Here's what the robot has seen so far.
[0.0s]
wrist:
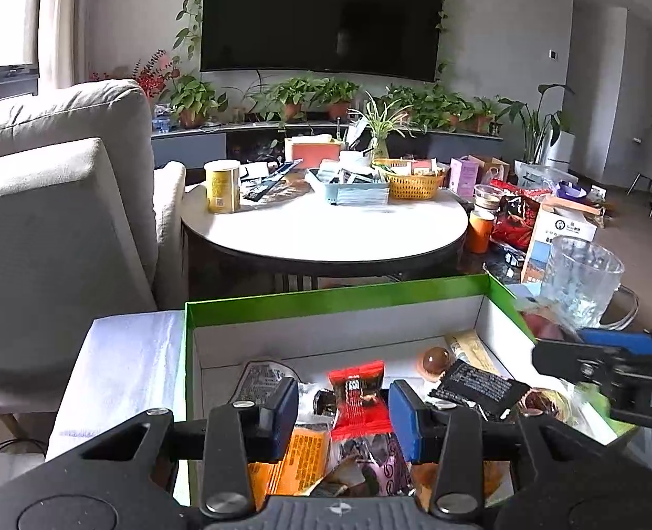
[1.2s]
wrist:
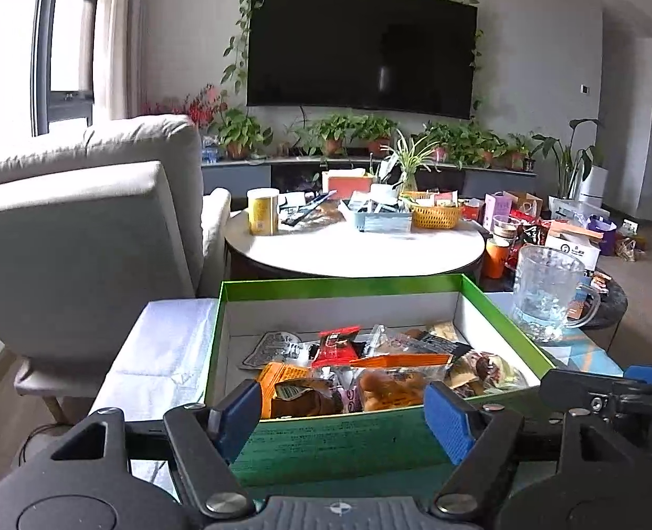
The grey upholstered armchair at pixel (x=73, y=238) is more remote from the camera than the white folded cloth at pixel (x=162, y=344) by 4.9 inches.
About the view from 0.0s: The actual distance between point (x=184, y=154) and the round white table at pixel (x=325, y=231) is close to 65.7 inches.
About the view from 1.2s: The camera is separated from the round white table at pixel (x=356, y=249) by 38.2 inches.
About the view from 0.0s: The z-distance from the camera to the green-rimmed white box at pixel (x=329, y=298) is 12.5 inches.
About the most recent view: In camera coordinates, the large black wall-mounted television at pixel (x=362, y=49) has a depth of 93.4 inches.
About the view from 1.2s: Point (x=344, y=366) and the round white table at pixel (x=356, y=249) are 27.0 inches apart.
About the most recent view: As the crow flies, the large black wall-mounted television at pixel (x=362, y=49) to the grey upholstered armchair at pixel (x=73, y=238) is 94.3 inches.
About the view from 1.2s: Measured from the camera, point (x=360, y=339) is 13.3 inches away.
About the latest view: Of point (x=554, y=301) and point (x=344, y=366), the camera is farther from point (x=554, y=301).
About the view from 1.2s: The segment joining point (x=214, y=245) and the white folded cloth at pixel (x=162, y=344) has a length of 20.2 inches.
